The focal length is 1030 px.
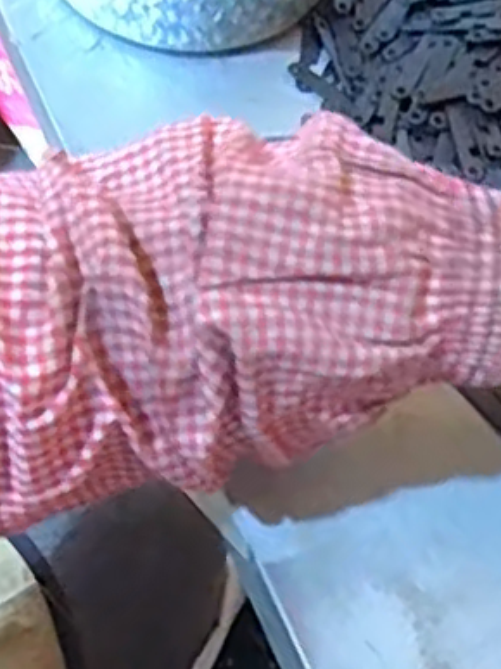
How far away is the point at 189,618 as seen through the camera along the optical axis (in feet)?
1.978

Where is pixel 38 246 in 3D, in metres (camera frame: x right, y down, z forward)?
(-0.059, -0.024, 0.286)

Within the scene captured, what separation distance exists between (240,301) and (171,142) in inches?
2.60

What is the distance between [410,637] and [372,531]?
0.037 metres

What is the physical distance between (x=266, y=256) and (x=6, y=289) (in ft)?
0.233

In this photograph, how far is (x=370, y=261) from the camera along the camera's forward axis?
27.7 cm

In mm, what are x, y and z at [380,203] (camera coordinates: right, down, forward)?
(36, -37, 288)

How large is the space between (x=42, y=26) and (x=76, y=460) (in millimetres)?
262

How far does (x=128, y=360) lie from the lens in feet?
0.953

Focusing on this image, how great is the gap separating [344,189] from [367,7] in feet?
0.789

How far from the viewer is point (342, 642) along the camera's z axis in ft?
1.105

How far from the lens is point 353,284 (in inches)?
11.05

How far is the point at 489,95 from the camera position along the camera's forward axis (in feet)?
1.471

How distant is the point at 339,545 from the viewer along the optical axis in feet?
1.163

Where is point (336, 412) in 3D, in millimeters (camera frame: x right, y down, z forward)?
(25, 23, 305)

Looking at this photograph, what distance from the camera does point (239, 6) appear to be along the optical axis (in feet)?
1.500

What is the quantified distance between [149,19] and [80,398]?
0.774 ft

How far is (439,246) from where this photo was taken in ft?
0.942
